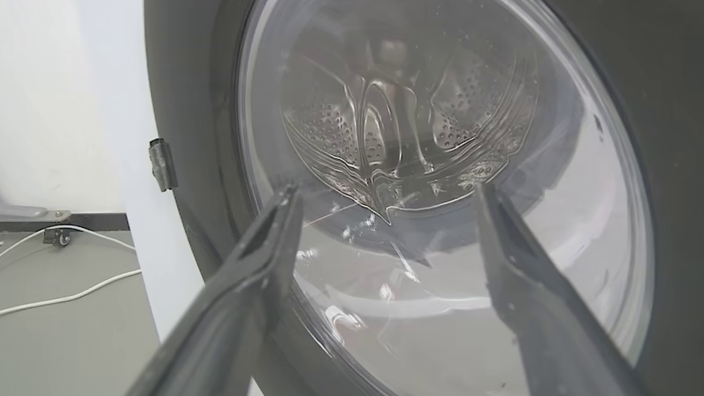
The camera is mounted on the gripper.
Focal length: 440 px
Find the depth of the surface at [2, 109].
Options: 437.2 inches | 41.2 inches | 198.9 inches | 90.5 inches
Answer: 41.2 inches
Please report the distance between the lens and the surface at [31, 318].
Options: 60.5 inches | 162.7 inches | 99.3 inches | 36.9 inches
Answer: 36.9 inches
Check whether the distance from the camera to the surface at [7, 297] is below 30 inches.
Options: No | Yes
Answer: No
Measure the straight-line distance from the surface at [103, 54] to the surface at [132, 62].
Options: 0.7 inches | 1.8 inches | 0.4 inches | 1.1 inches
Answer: 1.1 inches
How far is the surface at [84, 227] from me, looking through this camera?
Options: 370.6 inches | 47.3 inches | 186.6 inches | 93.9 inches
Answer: 47.3 inches
